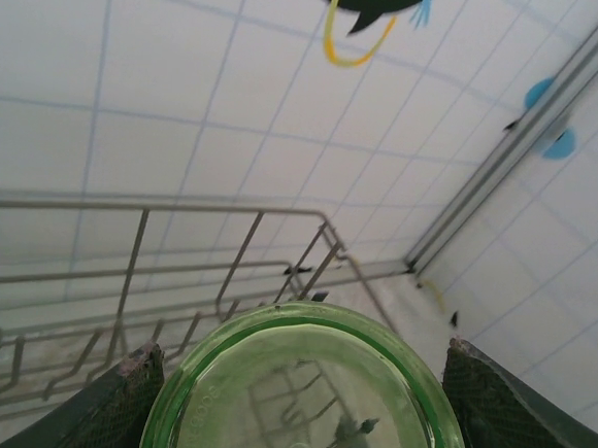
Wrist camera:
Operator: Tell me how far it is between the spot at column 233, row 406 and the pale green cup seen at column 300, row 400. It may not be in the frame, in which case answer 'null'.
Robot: Approximately 1.4 cm.
